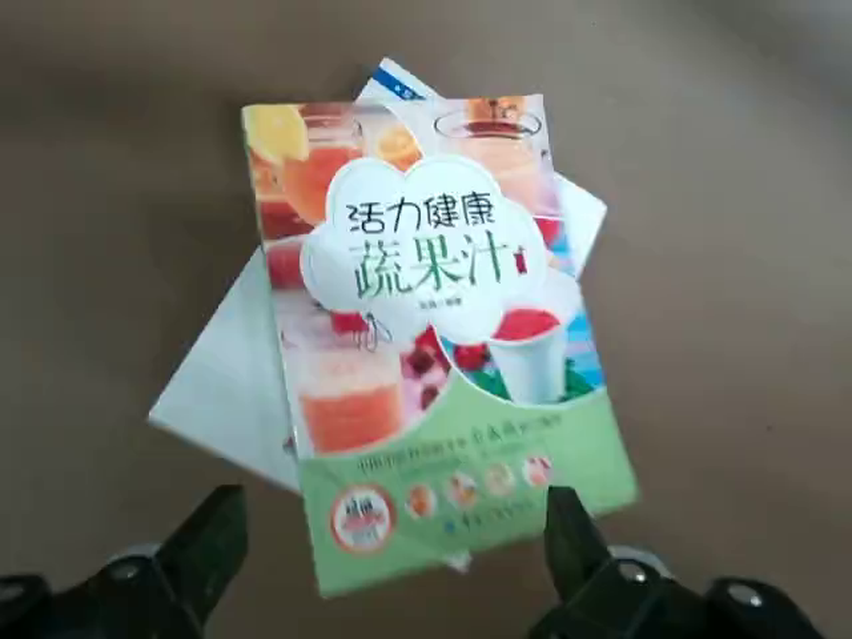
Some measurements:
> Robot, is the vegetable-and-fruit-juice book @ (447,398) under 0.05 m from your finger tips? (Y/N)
N
